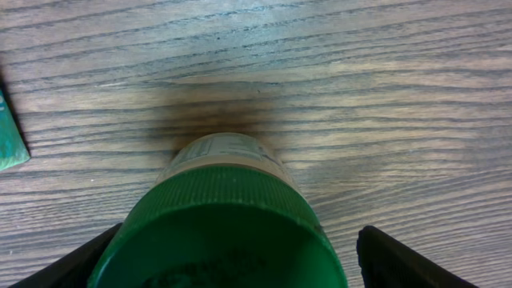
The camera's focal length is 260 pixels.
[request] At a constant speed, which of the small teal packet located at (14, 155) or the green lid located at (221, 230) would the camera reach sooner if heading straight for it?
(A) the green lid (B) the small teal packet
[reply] (A) the green lid
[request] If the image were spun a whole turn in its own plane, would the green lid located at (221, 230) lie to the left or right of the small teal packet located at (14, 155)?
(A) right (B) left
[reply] (A) right
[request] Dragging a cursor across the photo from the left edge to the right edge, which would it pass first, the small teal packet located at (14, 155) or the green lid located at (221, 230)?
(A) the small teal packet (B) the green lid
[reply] (A) the small teal packet
